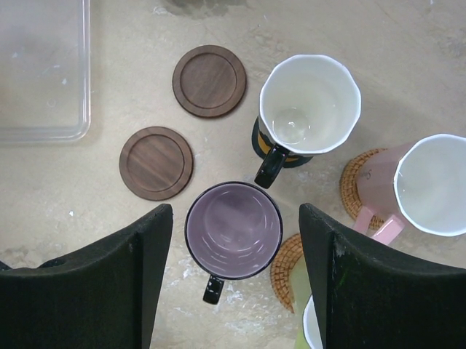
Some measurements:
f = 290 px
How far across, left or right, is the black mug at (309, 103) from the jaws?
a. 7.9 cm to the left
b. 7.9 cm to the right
b. 7.9 cm to the right
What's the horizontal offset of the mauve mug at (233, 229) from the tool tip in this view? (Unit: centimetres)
0.3 cm to the left
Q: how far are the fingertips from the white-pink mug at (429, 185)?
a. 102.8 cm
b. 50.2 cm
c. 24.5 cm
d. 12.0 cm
c. 24.5 cm
